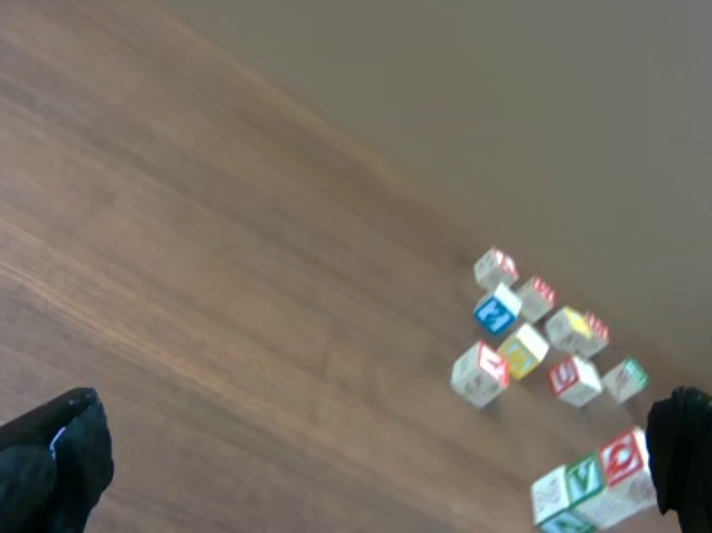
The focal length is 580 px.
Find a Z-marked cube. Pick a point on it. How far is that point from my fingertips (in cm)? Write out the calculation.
Where the fingertips would meet: pixel (385, 419), depth: about 9.5 cm
Z-marked cube: pixel (480, 372), depth: about 41.7 cm
Ahead = object depth - fingertip depth = 41.7 - 9.5 = 32.2 cm
Right of the fingertips: about 6.6 cm
Down from the fingertips: about 8.0 cm
Distance = sqrt(ahead^2 + right^2 + down^2) = sqrt(32.2^2 + 6.6^2 + 8.0^2) = 33.8 cm
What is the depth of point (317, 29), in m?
0.57
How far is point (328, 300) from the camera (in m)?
0.40
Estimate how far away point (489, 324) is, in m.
0.52
